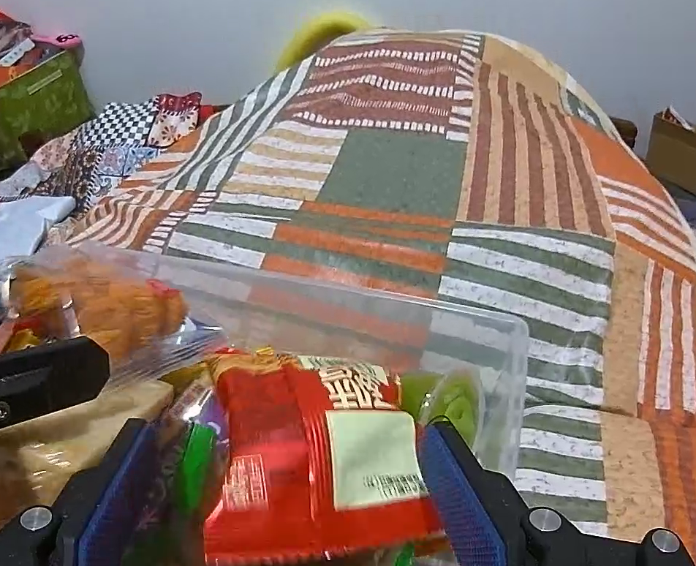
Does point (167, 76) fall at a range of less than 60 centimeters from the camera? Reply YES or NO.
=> NO
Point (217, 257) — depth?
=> About 31.0 centimeters
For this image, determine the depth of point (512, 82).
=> About 47.7 centimeters
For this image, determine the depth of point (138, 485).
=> About 8.7 centimeters
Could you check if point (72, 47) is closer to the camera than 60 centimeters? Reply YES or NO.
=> NO
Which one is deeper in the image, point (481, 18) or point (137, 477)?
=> Point (481, 18)
